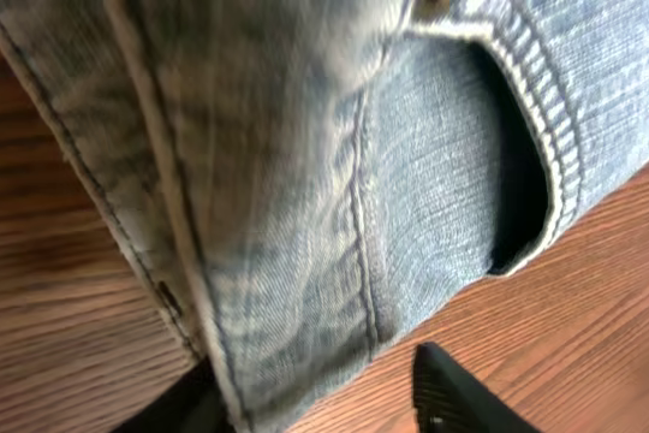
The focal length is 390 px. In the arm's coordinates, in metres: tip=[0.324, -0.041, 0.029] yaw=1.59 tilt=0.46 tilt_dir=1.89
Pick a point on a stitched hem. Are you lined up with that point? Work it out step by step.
Stitched hem: pixel (12, 52)
Going straight down, the gripper lands at: (280, 281)
Error right in the picture ≈ -0.058 m
Error up in the picture ≈ 0.069 m
Picture right, in the arm's axes = (cos(yaw), sin(yaw)) = (cos(1.59), sin(1.59)) = (-0.019, 1.000)
Picture up, in the arm's axes = (-sin(yaw), cos(yaw)) = (-1.000, -0.019)
Move = error right × picture right + error up × picture up = -0.058 × (-0.019, 1.000) + 0.069 × (-1.000, -0.019) = (-0.068, -0.059) m
Target = tip + move = (0.324, -0.041) + (-0.068, -0.059) = (0.256, -0.100) m
Length of the move = √((-0.068)² + (-0.059)²) = 0.090 m
Lined up (within 0.02 m)? 0.090 ≥ 0.02, so no
